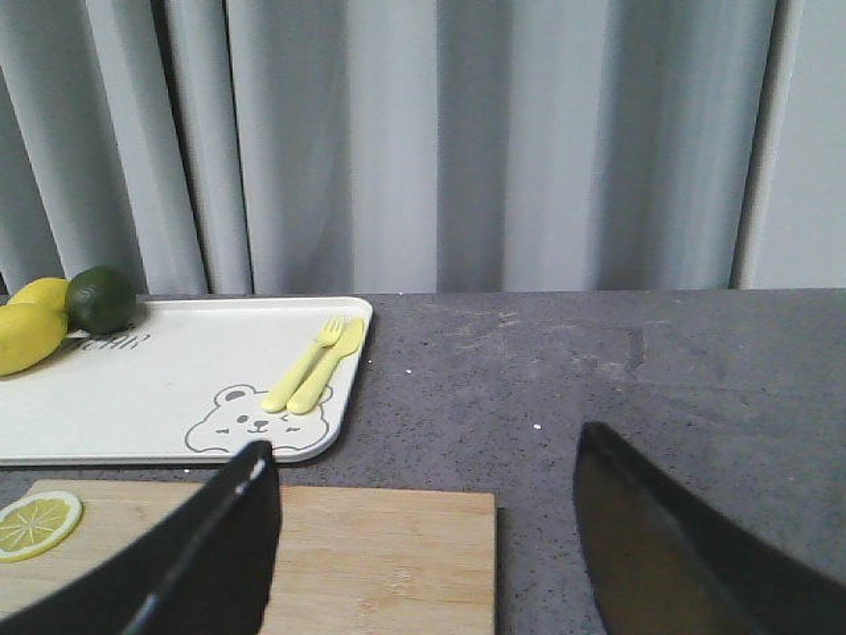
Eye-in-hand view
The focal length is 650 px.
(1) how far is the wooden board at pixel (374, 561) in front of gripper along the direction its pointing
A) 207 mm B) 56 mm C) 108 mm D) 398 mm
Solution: A) 207 mm
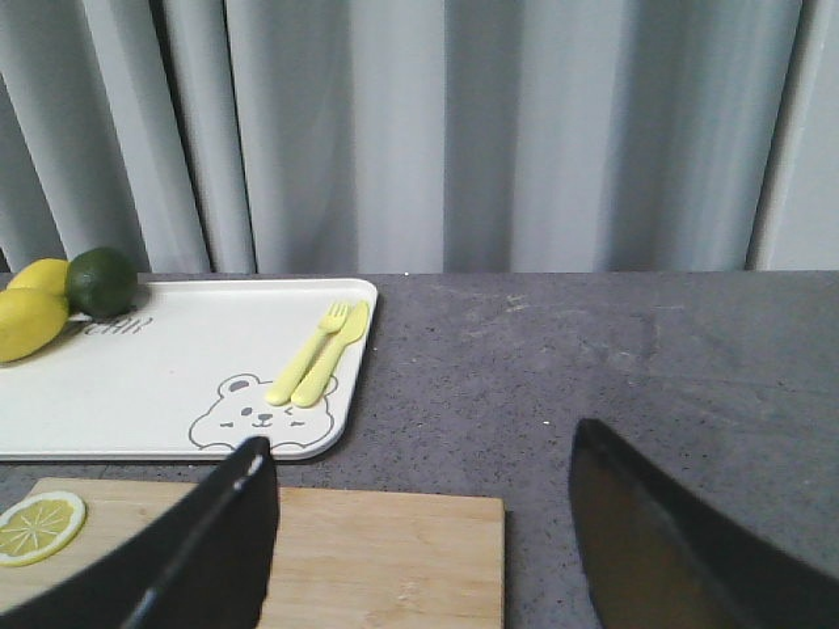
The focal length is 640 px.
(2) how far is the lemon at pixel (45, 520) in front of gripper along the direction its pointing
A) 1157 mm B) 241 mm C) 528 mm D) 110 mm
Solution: B) 241 mm
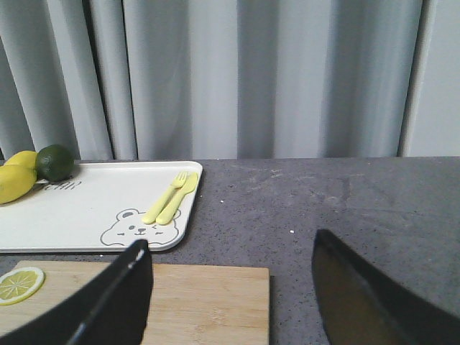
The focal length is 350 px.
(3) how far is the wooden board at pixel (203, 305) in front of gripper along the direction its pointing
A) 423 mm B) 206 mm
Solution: B) 206 mm
